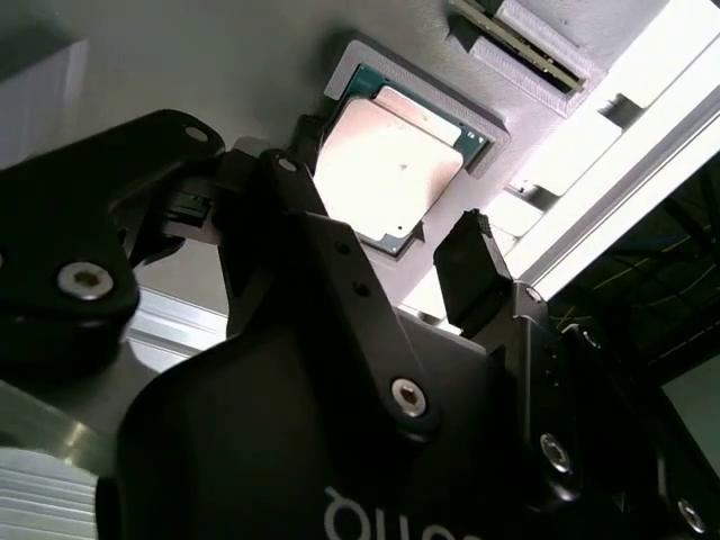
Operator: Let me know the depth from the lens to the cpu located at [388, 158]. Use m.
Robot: Looks like 0.14 m.
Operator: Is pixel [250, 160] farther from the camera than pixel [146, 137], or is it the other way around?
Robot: Pixel [250, 160], by depth.
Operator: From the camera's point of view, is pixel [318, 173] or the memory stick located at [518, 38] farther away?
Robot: My answer is pixel [318, 173].
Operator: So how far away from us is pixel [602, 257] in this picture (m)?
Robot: Somewhere near 1.22 m.
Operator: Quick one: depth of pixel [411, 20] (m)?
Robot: I'd estimate 0.13 m.
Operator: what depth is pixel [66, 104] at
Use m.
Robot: The camera is 0.14 m from pixel [66, 104].
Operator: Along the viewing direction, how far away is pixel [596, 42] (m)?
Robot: Its depth is about 0.13 m.
